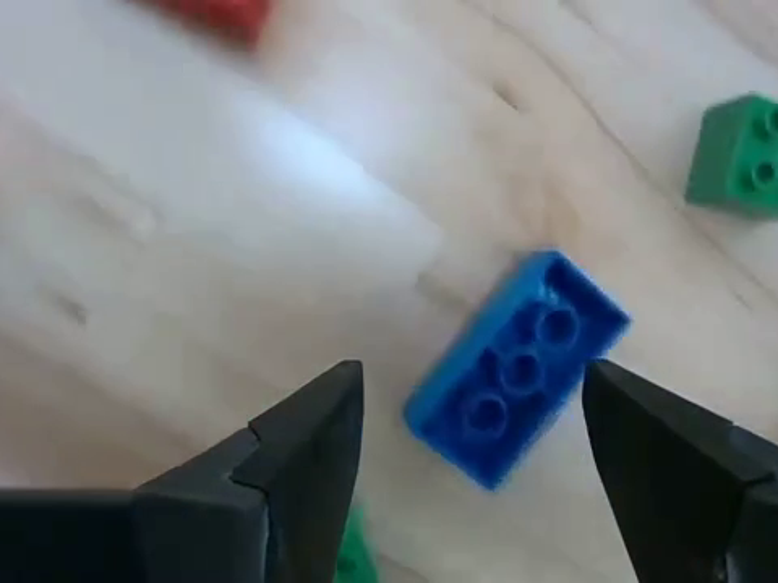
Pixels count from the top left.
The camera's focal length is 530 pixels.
> Is the green four-stud brick located at <765, 140> currently positioned left of the claw? (yes/no)
No.
> The blue studded plastic brick located at <491, 395> stays where it is. Does the green four-stud brick located at <765, 140> need to be moved left or right to reach it?
Left.
> Quick one: in the image, is the blue studded plastic brick located at <491, 395> down or up from the green four-stud brick located at <765, 140>?
Down.
> Is it true that advancing the gripper 3 inches would make its fingertips overshoot the blue studded plastic brick located at <491, 395>? (yes/no)
Yes.
